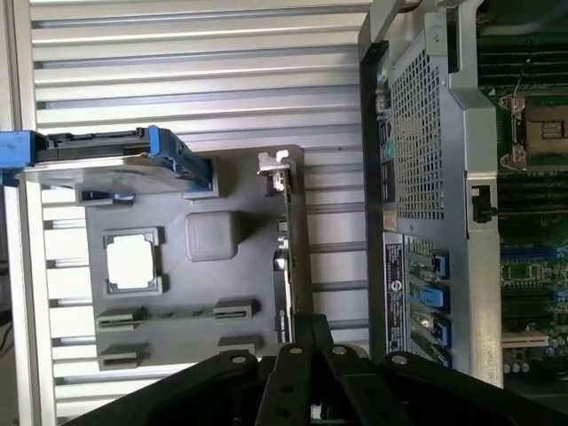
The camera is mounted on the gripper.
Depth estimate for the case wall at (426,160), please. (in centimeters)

23.0 cm

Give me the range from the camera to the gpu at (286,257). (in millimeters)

272 mm

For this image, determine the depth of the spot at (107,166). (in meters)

0.202 m

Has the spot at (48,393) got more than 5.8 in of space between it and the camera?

Yes

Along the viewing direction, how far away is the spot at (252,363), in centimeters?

9.9 cm

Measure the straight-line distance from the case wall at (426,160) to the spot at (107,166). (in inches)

7.8 in

